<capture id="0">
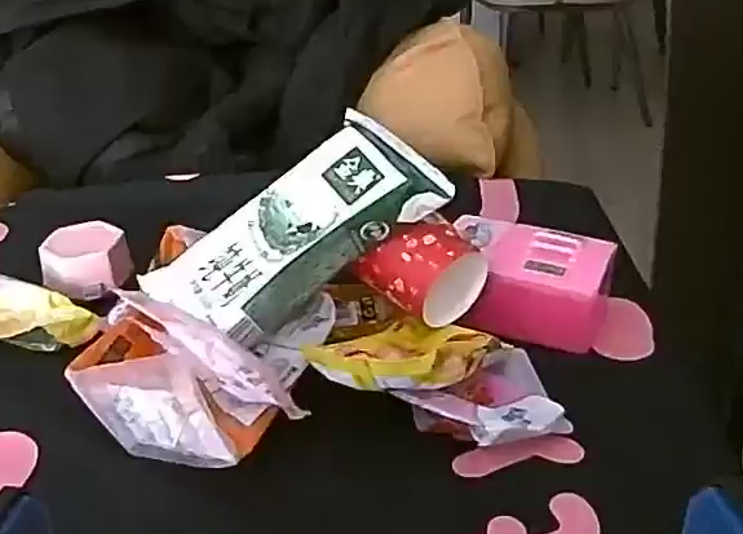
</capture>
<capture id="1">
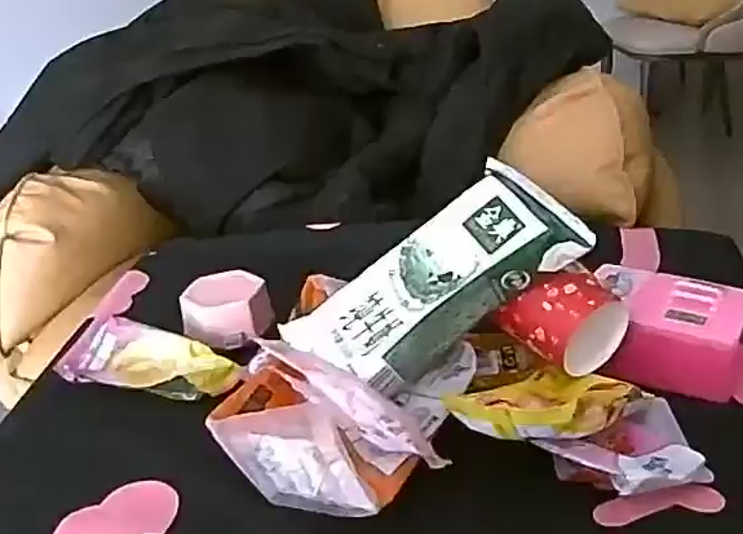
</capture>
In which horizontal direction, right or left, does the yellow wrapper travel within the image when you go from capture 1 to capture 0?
Left
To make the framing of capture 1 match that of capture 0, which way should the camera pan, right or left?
Right
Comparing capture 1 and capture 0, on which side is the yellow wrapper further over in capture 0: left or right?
Left
